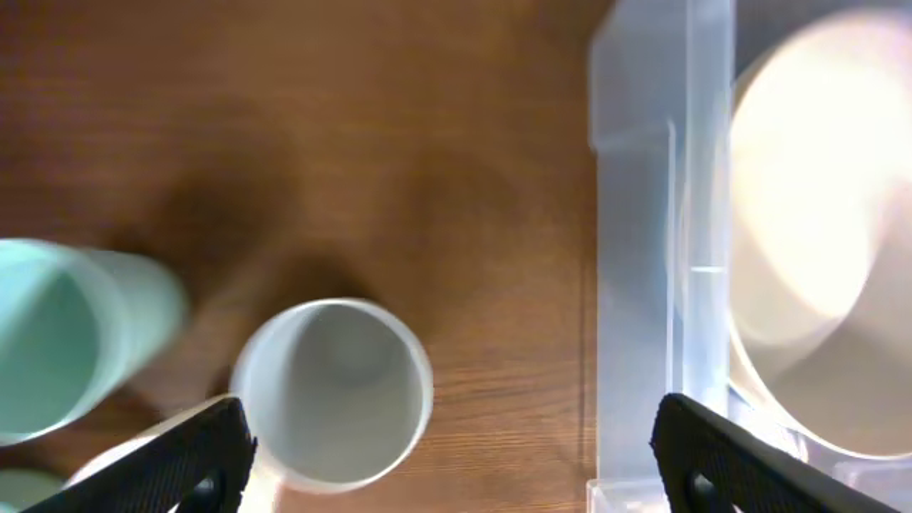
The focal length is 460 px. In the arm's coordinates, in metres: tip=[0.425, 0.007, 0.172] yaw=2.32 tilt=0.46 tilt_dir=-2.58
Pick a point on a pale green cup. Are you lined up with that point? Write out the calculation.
Pale green cup: pixel (71, 335)
Going straight down, the gripper lands at: (425, 311)
Offset right in the picture ~ -0.187 m
Offset up in the picture ~ -0.010 m
Picture right, in the arm's axes = (cos(yaw), sin(yaw)) = (cos(2.32), sin(2.32)) = (-0.681, 0.732)
Picture up, in the arm's axes = (-sin(yaw), cos(yaw)) = (-0.732, -0.681)
Move = offset right * picture right + offset up * picture up = -0.187 * (-0.681, 0.732) + (-0.010) * (-0.732, -0.681) = (0.135, -0.130) m
New position = tip + move = (0.425, 0.007) + (0.135, -0.130) = (0.560, -0.123) m
Distance to move = sqrt(0.135**2 + (-0.130)**2) = 0.187 m
Lined up (within 0.02 m)? 0.187 >= 0.02, so no
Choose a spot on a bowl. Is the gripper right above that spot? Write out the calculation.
Bowl: pixel (818, 227)
Going straight down, the gripper lands at: (425, 311)
Offset right in the picture ~ 0.236 m
Offset up in the picture ~ 0.054 m
Picture right, in the arm's axes = (cos(yaw), sin(yaw)) = (cos(2.32), sin(2.32)) = (-0.681, 0.732)
Picture up, in the arm's axes = (-sin(yaw), cos(yaw)) = (-0.732, -0.681)
Move = offset right * picture right + offset up * picture up = 0.236 * (-0.681, 0.732) + 0.054 * (-0.732, -0.681) = (-0.200, 0.136) m
New position = tip + move = (0.425, 0.007) + (-0.200, 0.136) = (0.225, 0.143) m
Distance to move = sqrt((-0.200)**2 + 0.136**2) = 0.242 m
Lined up (within 0.02 m)? 0.242 >= 0.02, so no
